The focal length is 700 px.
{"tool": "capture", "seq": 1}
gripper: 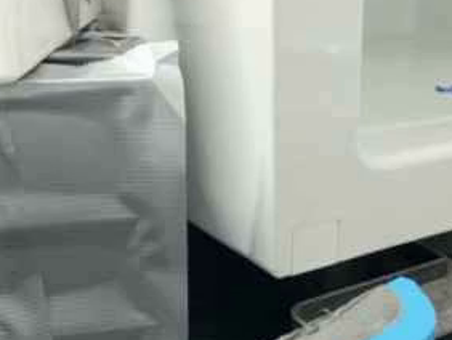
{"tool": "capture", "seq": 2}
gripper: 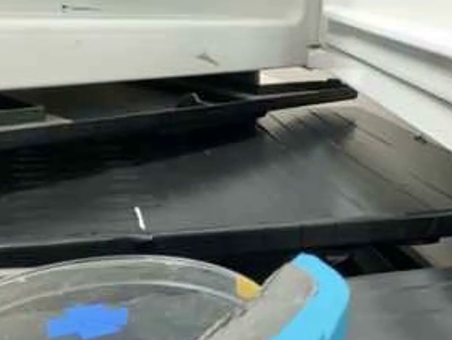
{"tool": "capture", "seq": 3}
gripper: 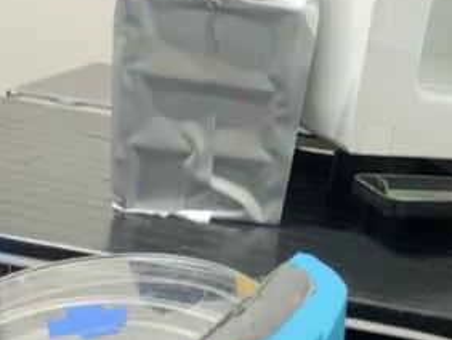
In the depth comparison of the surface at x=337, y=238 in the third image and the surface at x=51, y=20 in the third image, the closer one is the surface at x=337, y=238 in the third image.
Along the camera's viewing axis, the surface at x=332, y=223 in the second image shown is 12.2 inches out.
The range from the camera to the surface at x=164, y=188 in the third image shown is 14.4 inches.
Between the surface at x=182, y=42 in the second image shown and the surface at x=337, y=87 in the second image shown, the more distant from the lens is the surface at x=337, y=87 in the second image shown.
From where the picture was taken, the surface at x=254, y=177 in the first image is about 8.8 inches away.
